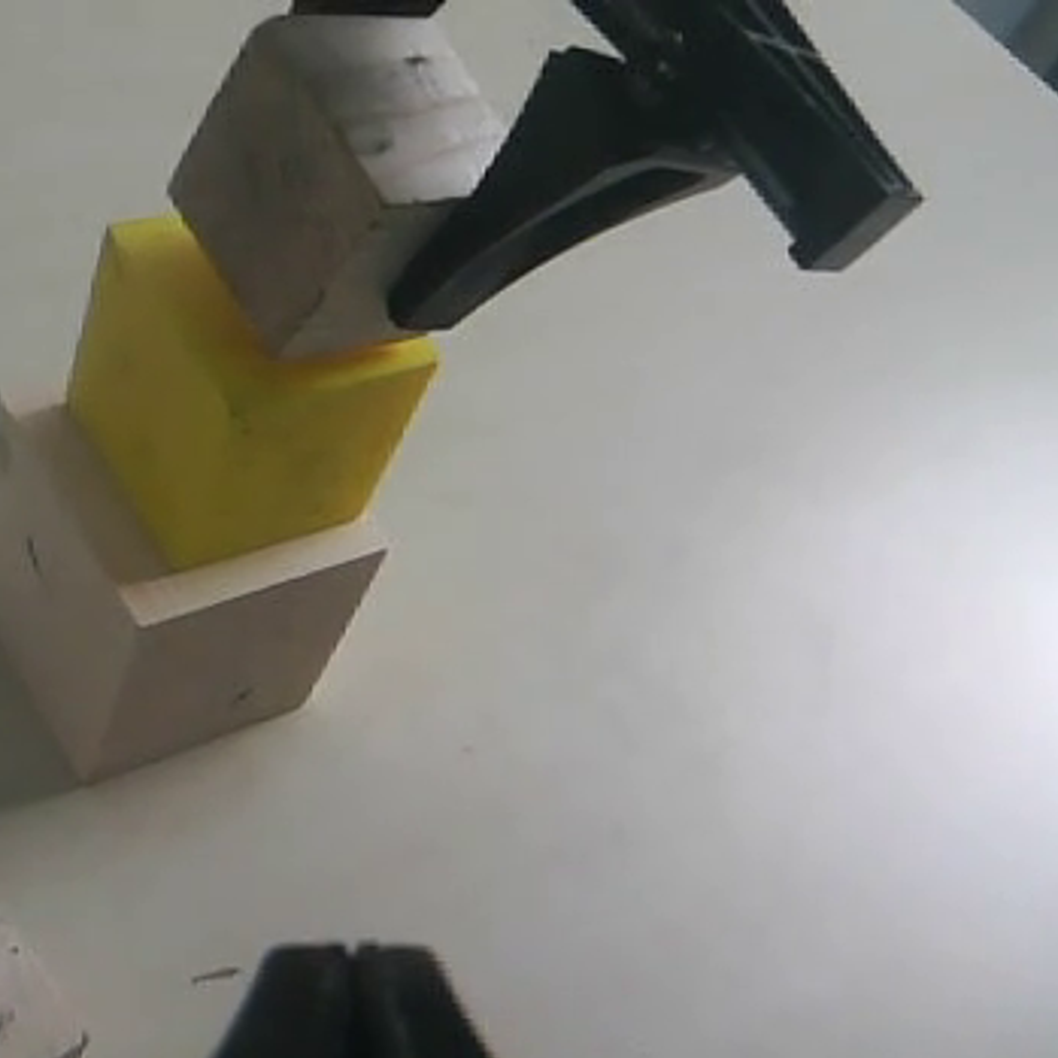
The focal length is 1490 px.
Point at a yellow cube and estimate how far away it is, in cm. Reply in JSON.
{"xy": [237, 447], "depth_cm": 33.5}
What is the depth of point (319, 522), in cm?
38.5
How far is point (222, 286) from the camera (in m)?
0.339
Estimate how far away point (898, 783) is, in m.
0.520
